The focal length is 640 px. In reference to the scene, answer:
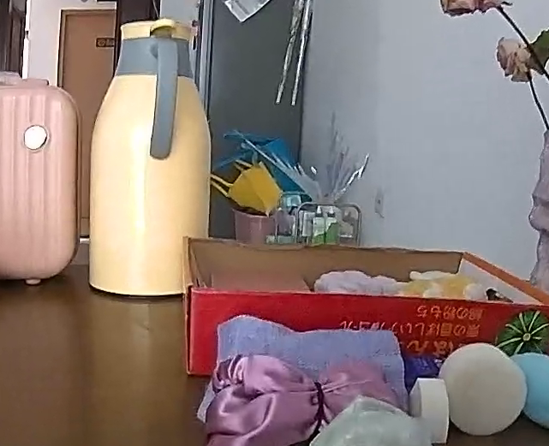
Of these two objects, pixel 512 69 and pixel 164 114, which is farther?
pixel 512 69

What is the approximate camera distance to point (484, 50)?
61.20 inches

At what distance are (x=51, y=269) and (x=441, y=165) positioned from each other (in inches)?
52.25

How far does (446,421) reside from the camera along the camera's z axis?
39.7cm

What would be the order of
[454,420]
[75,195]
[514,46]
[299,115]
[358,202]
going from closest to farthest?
[454,420] → [75,195] → [514,46] → [358,202] → [299,115]

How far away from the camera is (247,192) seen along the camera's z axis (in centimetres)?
299.1

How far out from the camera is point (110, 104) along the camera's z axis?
0.69 metres

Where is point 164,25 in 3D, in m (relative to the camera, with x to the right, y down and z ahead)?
(-0.114, -0.218, 0.665)

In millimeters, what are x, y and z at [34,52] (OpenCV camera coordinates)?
(-1913, -1469, 4889)

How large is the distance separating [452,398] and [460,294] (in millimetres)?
232

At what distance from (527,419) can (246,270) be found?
35.1 cm

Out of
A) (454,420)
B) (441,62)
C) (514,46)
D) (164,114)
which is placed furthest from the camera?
(441,62)

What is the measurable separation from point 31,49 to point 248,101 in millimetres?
2542

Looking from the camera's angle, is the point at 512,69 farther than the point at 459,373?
Yes

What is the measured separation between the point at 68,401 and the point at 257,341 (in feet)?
0.46

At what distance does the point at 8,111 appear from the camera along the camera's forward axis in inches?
26.55

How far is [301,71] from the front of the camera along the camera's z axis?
10.884ft

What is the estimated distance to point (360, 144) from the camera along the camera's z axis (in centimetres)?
247.7

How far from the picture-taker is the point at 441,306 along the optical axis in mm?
498

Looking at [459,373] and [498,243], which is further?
[498,243]

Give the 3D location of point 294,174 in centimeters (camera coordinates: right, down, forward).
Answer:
(8.3, -20.7, 270.1)

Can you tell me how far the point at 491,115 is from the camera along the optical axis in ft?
5.02

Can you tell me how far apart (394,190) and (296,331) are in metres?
1.71
